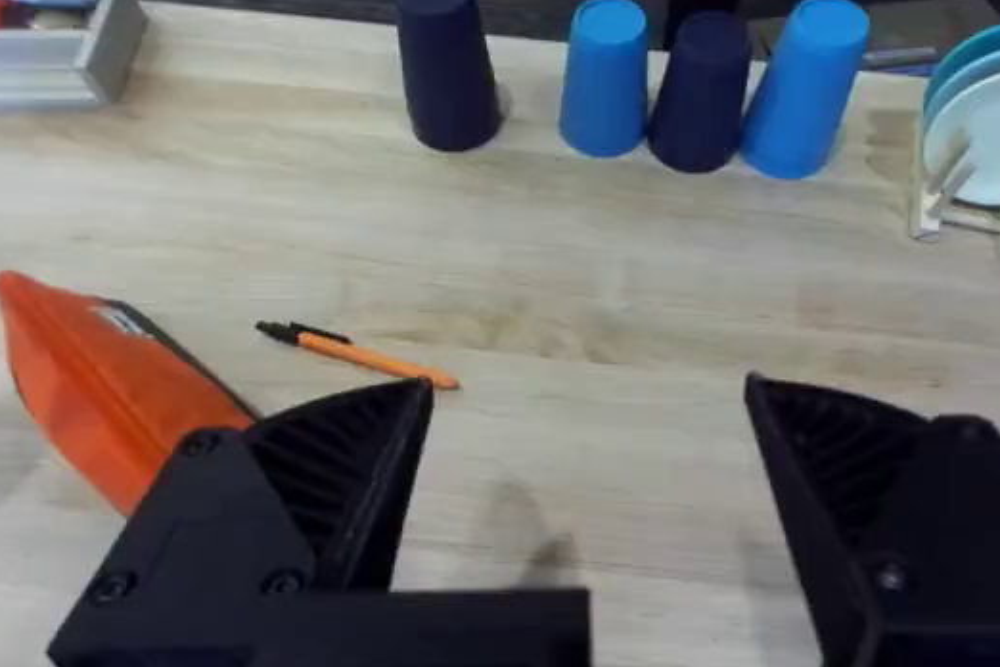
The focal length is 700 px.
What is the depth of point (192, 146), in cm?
56.4
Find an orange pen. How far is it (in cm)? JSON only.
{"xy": [317, 340], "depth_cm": 47.7}
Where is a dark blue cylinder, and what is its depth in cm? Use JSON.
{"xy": [696, 115], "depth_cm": 52.1}
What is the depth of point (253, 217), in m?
0.53
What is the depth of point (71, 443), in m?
0.37
